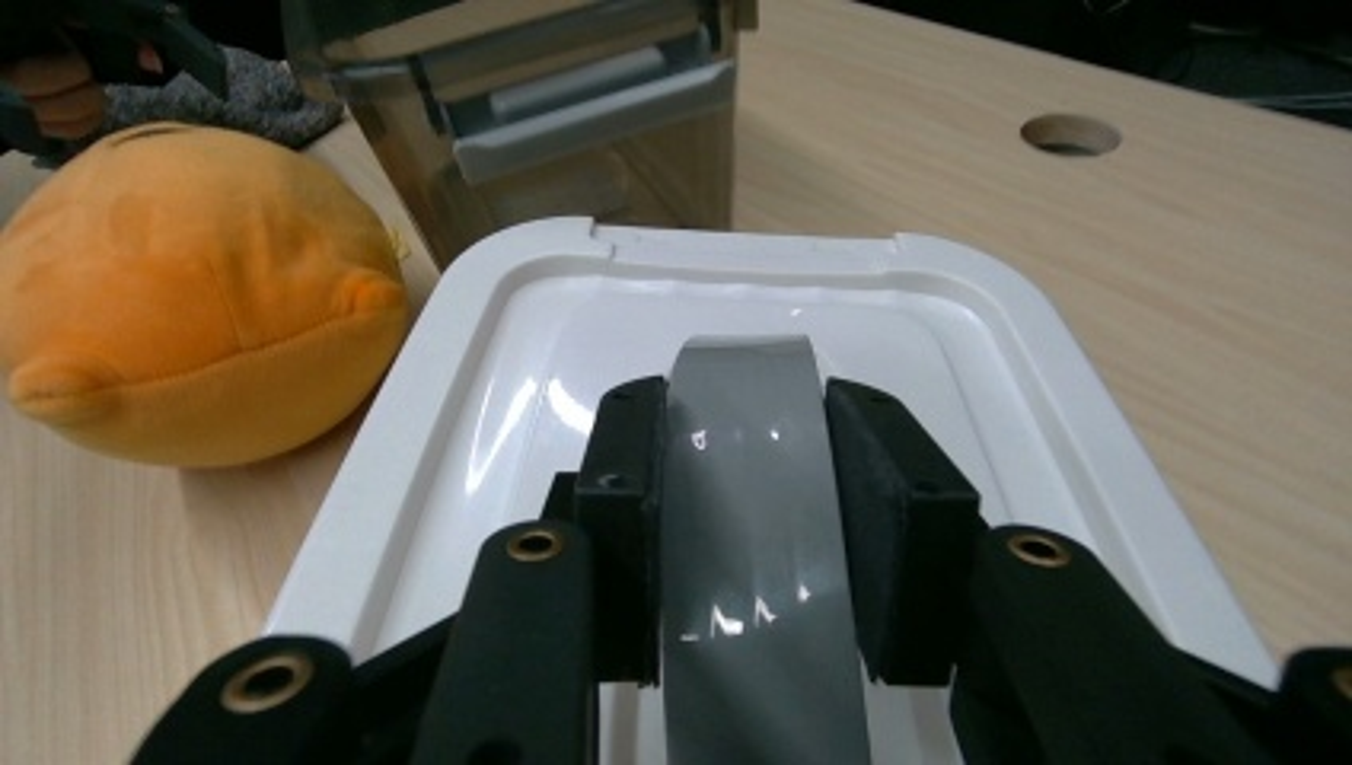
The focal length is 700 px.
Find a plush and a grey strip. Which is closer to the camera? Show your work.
Plush: at (205, 304), depth ≈ 20.8 cm
Grey strip: at (763, 690), depth ≈ 7.3 cm
Compare the depths: 7.3 < 20.8
Answer: grey strip
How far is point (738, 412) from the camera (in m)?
0.090
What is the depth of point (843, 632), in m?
0.074
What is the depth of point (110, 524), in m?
0.260
